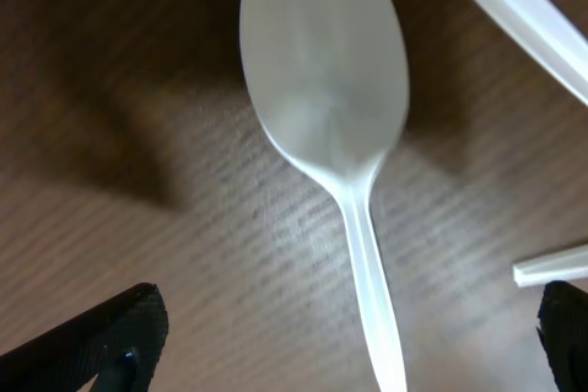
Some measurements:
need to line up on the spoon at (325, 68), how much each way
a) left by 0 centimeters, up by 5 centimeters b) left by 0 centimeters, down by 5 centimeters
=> a
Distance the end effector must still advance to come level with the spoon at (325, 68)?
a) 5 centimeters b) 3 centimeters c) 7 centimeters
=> b
